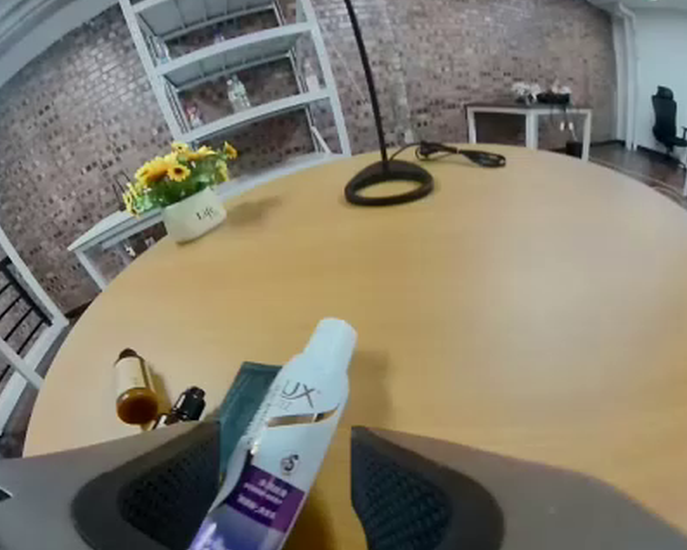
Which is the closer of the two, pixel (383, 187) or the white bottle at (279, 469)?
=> the white bottle at (279, 469)
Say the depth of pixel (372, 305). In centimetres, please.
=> approx. 21.9 centimetres
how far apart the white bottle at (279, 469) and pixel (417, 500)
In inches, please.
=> approx. 2.3 inches
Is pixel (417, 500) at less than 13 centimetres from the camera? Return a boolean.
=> true
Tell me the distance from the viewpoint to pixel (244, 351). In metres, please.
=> approx. 0.196 metres
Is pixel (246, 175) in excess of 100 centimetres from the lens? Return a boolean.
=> true
